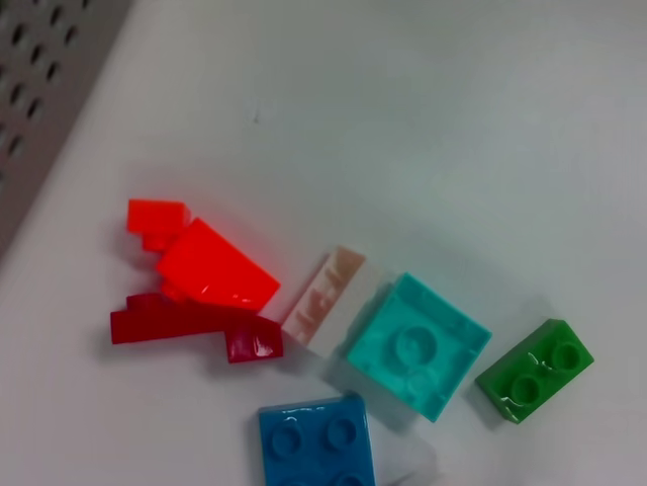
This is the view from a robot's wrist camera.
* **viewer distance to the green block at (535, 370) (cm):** 18.6
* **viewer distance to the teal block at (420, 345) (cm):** 18.4
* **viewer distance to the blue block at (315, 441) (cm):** 17.8
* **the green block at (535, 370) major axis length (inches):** 1.3
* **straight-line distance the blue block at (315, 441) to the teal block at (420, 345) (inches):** 1.6
